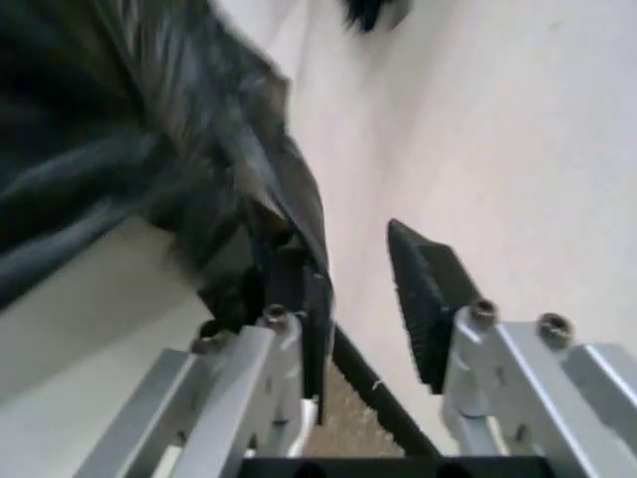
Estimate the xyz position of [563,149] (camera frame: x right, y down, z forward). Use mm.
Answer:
(210, -59, 268)

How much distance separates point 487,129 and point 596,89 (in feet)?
0.265

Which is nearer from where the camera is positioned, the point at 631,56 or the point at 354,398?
the point at 631,56

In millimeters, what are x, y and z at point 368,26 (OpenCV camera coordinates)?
(58, -175, 345)

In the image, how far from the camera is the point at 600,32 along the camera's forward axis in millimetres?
235

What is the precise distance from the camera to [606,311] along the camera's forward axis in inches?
10.84

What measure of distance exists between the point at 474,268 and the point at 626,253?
0.123 metres

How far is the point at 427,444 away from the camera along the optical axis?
1.514ft

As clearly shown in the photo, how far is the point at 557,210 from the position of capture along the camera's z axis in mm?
282

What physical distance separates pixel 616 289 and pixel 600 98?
4.72 inches

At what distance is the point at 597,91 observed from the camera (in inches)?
9.61

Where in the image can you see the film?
[149,149]

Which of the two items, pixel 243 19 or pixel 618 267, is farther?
pixel 243 19

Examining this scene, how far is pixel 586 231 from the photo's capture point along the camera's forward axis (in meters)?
0.271

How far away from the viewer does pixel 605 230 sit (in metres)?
0.262

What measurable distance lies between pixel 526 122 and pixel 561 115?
0.026 metres

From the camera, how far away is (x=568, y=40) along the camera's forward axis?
0.248 m

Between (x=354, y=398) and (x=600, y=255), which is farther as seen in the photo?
(x=354, y=398)
